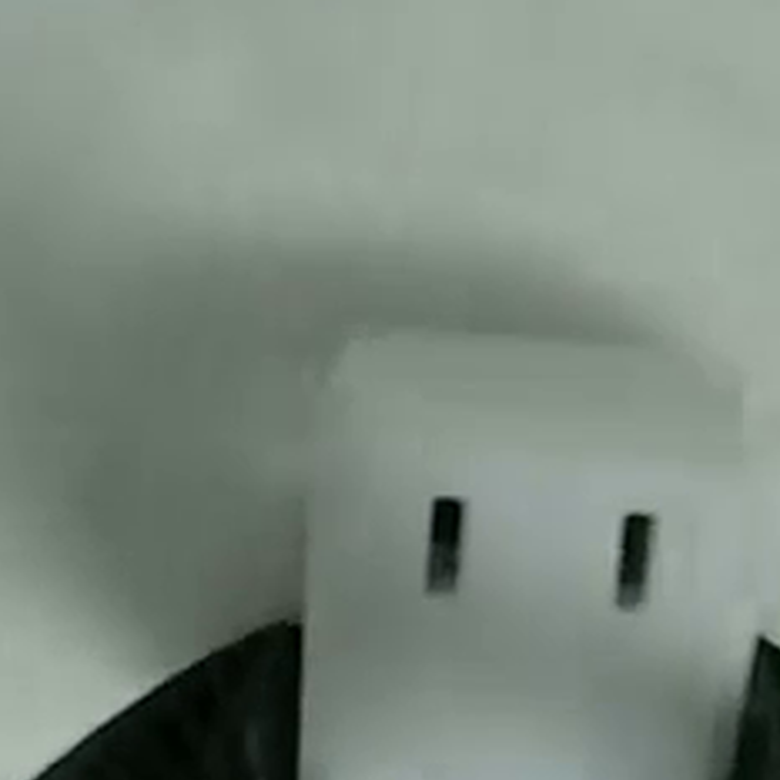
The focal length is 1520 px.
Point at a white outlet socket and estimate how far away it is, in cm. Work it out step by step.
Position in the image: (523, 651)
Opposite edges: (301, 684), (738, 720)
Size in pixels = sqrt((738 - 301)^2 + (720 - 684)^2) = 438 px
Real size ≈ 3.1 cm
Depth = focal length * real size / size in pixels = 1520 * 3.1 / 438 = 10.8 cm
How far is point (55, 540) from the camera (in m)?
0.118
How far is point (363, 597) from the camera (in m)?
0.104
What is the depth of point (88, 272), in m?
0.110
